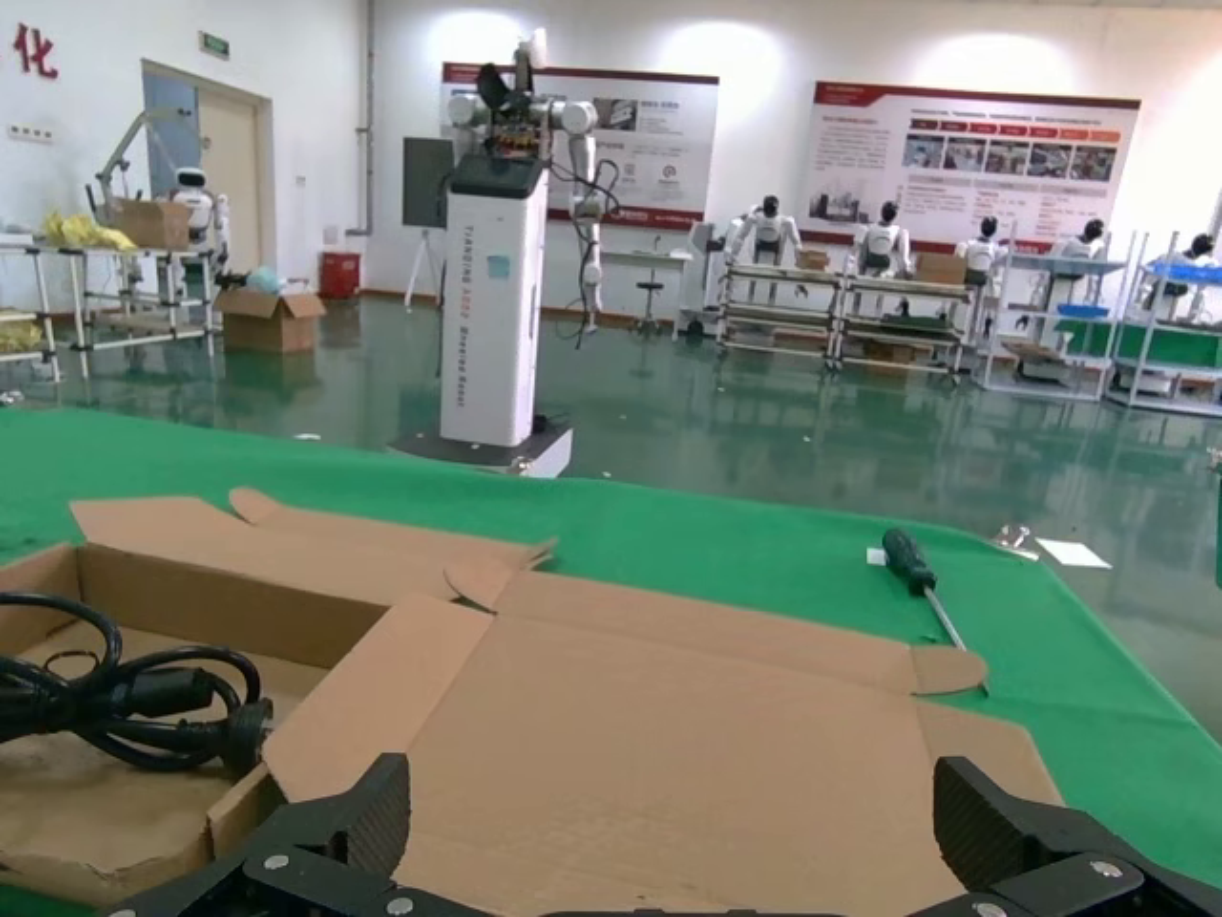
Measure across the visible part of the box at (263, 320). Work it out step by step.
Actual span ≈ 59.4 cm
Edge pixels: (227, 318), (316, 324)
Span in pixels = √((316 − 227)² + (324 − 318)²) = 89 px
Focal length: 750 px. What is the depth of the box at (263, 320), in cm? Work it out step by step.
Distance from the camera = focal length × actual span ÷ span in pixels = 750 × 59.4 ÷ 89 = 500.6 cm
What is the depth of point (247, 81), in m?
5.71
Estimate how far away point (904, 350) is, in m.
5.98
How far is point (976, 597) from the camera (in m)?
0.64
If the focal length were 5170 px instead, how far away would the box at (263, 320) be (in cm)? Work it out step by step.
Distance from the camera = focal length × actual span ÷ span in pixels = 5170 × 59.4 ÷ 89 = 3450.5 cm
